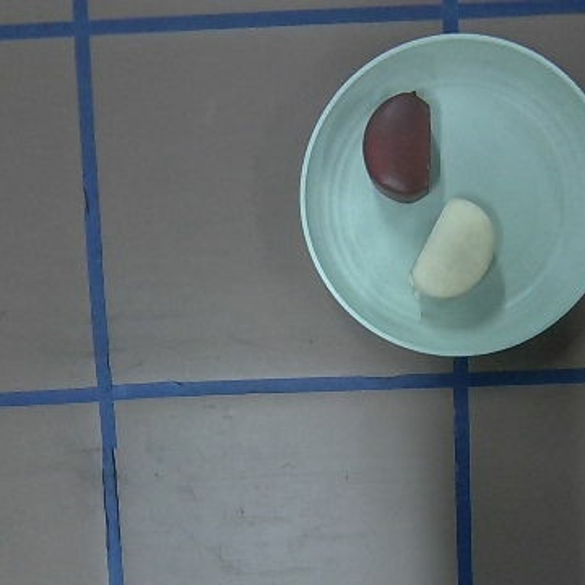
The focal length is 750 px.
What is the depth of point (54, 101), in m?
0.49
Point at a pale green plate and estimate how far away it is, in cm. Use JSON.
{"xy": [522, 147], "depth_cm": 48.8}
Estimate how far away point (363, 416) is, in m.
0.51
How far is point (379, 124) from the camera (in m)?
0.45
